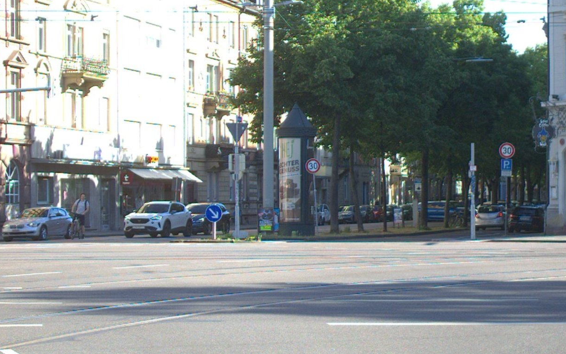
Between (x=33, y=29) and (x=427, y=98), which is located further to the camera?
(x=33, y=29)

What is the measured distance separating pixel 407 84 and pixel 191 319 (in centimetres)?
5228

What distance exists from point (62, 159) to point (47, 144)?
1.09 metres

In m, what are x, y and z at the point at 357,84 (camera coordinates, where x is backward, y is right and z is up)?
(-68.66, 3.21, 3.96)

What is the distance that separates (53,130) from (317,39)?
16375mm

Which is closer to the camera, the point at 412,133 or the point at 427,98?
the point at 427,98

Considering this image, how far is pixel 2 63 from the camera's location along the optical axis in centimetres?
7273

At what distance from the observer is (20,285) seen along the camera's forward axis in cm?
2340

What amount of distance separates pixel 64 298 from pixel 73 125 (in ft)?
197

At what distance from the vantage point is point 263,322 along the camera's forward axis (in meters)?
17.1

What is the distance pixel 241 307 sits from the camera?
1895cm

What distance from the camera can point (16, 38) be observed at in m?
73.7

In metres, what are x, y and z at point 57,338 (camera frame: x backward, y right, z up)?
(-15.18, -2.15, -1.53)

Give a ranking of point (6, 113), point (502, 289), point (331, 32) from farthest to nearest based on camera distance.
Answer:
point (6, 113), point (331, 32), point (502, 289)

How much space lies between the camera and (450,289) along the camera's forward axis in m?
22.6

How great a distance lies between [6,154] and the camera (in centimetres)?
7286

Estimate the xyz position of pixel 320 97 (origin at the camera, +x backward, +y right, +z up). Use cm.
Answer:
(-7105, 164, 350)

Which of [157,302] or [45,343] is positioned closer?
[45,343]

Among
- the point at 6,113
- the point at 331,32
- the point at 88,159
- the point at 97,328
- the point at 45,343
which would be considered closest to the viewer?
the point at 45,343

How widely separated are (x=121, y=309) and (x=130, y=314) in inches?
39.1

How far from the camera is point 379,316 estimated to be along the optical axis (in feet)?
59.1

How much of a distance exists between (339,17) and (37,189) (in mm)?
18500

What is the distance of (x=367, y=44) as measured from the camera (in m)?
69.1
